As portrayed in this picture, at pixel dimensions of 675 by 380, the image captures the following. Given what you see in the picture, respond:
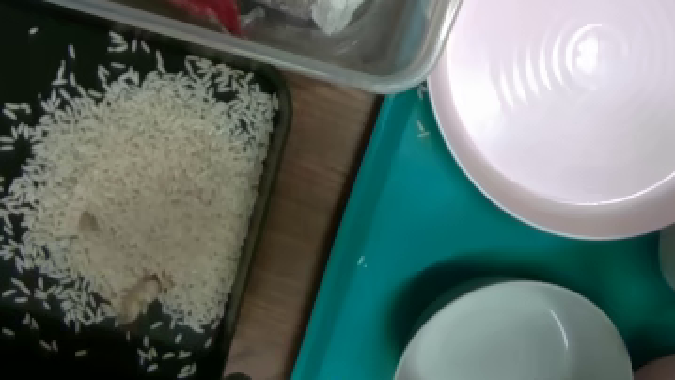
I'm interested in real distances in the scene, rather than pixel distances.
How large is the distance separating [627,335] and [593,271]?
4.5 centimetres

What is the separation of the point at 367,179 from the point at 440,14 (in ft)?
0.39

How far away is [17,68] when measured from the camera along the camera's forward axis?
304 mm

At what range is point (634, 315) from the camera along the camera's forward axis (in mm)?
331

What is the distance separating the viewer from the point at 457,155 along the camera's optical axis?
0.964 ft

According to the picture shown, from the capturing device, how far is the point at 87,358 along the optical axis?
330 millimetres

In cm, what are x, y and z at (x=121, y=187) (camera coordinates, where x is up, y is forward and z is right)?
(0.1, 31.1, -10.5)

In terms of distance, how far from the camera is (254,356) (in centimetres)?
33.4

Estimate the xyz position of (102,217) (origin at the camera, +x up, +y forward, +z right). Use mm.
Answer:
(-13, 313, -115)

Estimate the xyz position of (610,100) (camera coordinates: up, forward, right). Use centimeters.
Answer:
(4.7, 30.8, 14.3)

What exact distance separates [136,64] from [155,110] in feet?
0.08

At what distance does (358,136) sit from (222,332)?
124mm

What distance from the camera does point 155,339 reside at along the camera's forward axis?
32.8 cm

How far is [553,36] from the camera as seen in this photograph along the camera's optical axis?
0.30 metres

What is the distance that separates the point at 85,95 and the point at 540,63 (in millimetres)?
226

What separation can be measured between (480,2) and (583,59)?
0.204ft

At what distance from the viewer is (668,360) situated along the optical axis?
1.053ft

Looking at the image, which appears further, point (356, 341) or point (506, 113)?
point (356, 341)

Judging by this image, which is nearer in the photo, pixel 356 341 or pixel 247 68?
pixel 247 68

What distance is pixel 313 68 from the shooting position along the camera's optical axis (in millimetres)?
209
